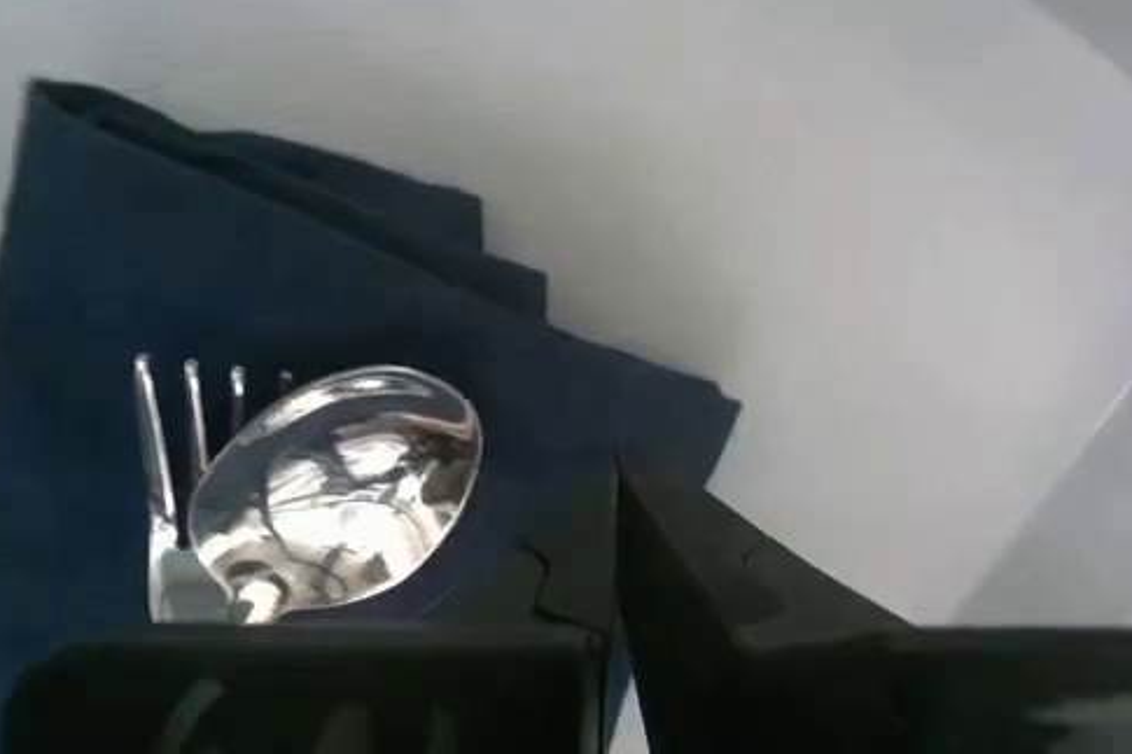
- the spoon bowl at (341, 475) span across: 4.8 cm
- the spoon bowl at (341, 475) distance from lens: 11.9 cm
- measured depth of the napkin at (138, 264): 11.6 cm
